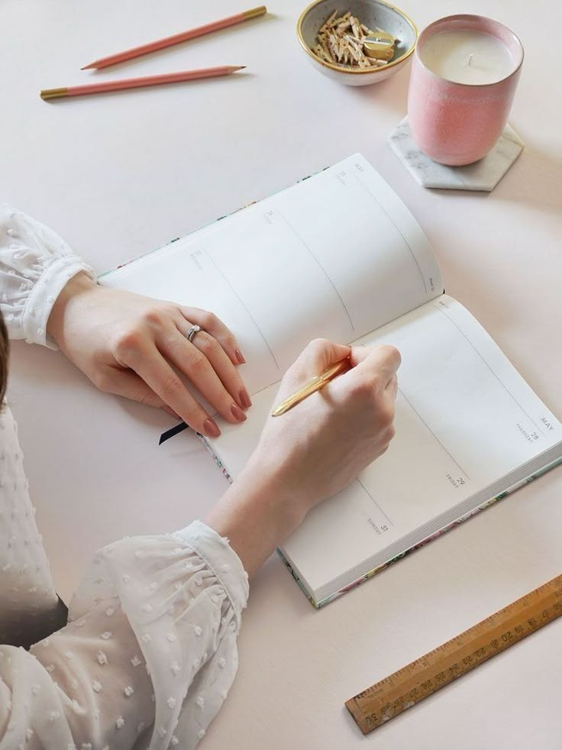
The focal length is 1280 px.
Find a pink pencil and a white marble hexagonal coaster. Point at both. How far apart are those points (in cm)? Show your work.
Pink pencil: at (139, 82), depth ≈ 105.4 cm
White marble hexagonal coaster: at (456, 175), depth ≈ 99.8 cm
Offset in the image plane ≈ 26.8 cm
Depth offset = 105.4 − 99.8 = 5.6 cm
Total distance = √(offset in the image plane² + depth offset²) = √(26.8² + 5.6²) = 27.4 cm
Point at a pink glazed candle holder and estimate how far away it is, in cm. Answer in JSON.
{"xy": [453, 92], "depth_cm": 93.2}
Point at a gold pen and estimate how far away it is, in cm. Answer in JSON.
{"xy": [311, 386], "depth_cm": 84.5}
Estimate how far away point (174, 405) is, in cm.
87.5
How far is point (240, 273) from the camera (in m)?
0.917
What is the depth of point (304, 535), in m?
0.834
